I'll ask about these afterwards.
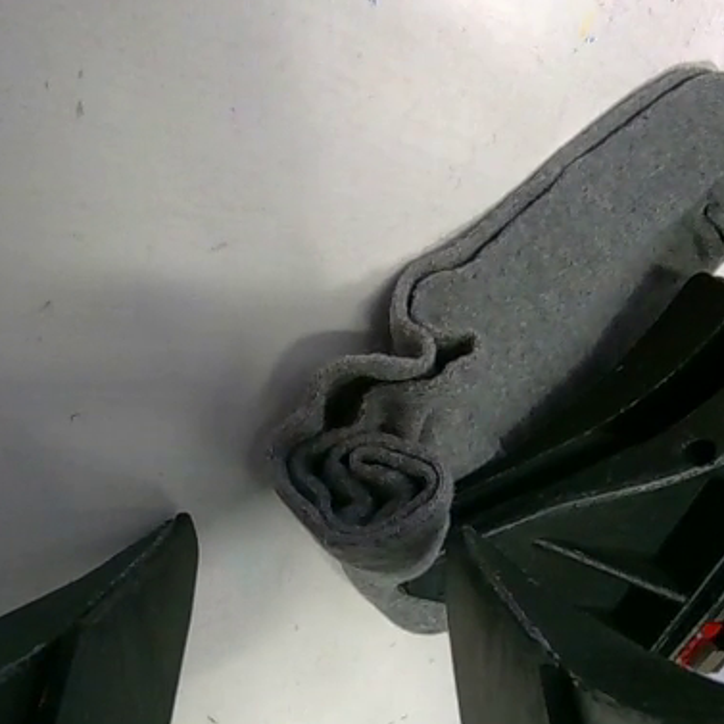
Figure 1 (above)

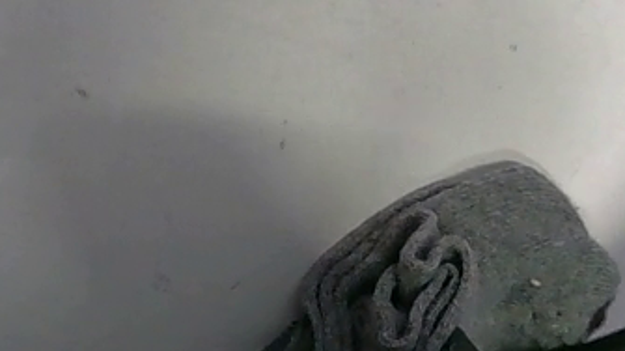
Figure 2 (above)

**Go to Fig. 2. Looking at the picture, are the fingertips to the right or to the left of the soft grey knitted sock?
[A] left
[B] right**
[A] left

